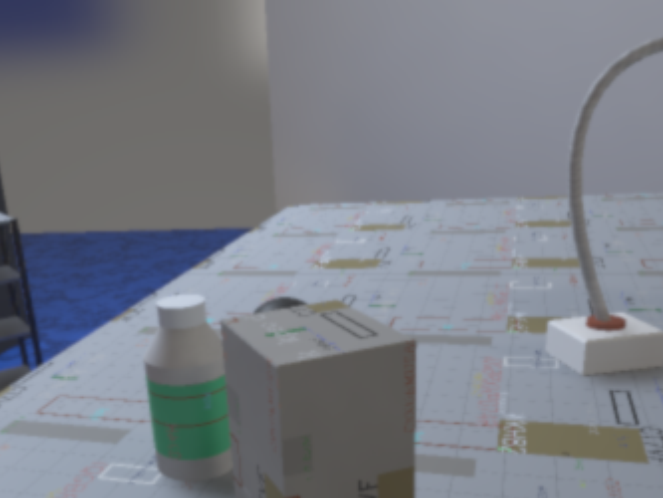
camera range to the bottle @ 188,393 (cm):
44.8
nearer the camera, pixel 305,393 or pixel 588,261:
pixel 305,393
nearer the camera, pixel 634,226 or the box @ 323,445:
box @ 323,445
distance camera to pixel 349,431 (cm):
33.7
